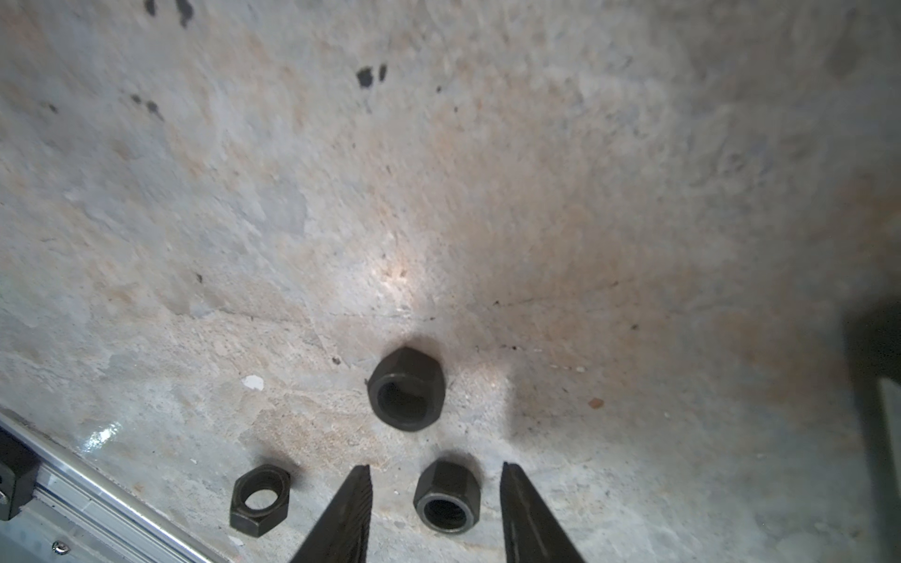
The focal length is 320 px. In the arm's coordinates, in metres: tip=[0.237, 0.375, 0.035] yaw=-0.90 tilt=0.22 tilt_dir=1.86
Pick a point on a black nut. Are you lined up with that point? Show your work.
Black nut: pixel (405, 388)
Spot straight below the gripper: (443, 434)
Gap right in the image ≈ -0.012 m
Gap up in the image ≈ 0.021 m
Image right, in the arm's axes = (cos(yaw), sin(yaw)) = (cos(-0.90), sin(-0.90)) = (0.622, -0.783)
Image up, in the arm's axes = (-sin(yaw), cos(yaw)) = (0.783, 0.622)
Move = gap right × image right + gap up × image up = -0.012 × (0.622, -0.783) + 0.021 × (0.783, 0.622) = (0.009, 0.022) m
New position = tip + move = (0.237, 0.375) + (0.009, 0.022) = (0.246, 0.397) m
Distance to move = √(0.009² + 0.022²) = 0.024 m
Lined up (within 0.02 m)? 0.024 ≥ 0.02, so no
